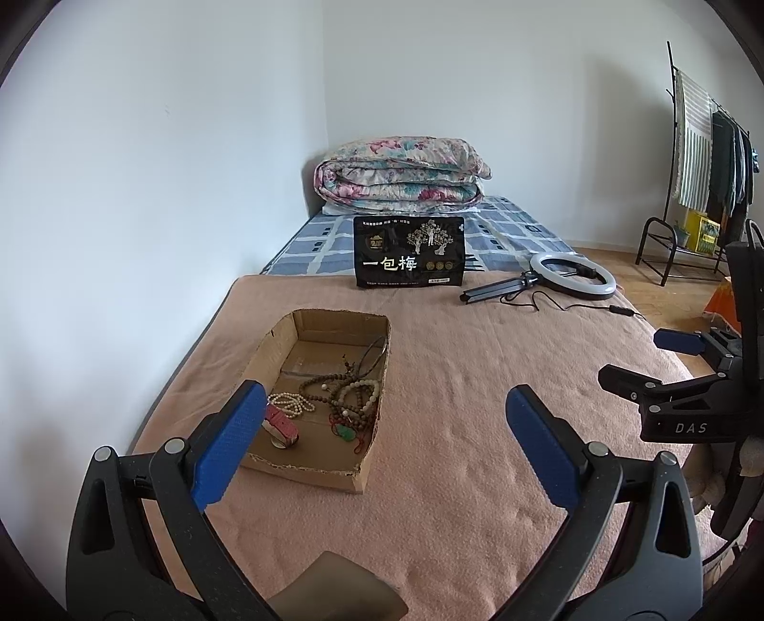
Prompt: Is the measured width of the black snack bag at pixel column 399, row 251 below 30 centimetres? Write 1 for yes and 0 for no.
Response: 1

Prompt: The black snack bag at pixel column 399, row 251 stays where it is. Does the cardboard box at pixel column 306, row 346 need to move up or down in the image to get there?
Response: Up.

